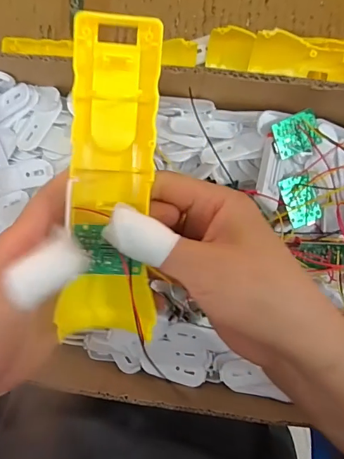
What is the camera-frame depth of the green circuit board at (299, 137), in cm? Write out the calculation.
Opposite edges: (273, 141), (317, 128)
True size across the view ≈ 3.3 cm
Size in pixels = √((317 − 273)² + (141 − 128)²) = 46 px
Focal length ≈ 390 px
Depth = focal length × true size ÷ size in pixels = 390 × 3.3 ÷ 46 = 28.0 cm
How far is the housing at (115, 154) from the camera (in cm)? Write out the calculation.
Opposite edges: (113, 14), (104, 328)
True size across the view ≈ 16.4 cm
Size in pixels = √((113 − 104)² + (328 − 14)²) = 314 px
Depth = focal length × true size ÷ size in pixels = 390 × 16.4 ÷ 314 = 20.4 cm
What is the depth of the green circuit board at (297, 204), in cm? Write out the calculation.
Opposite edges: (292, 175), (310, 225)
True size across the view ≈ 3.8 cm
Size in pixels = √((310 − 292)² + (225 − 175)²) = 53 px
Depth = focal length × true size ÷ size in pixels = 390 × 3.8 ÷ 53 = 28.0 cm
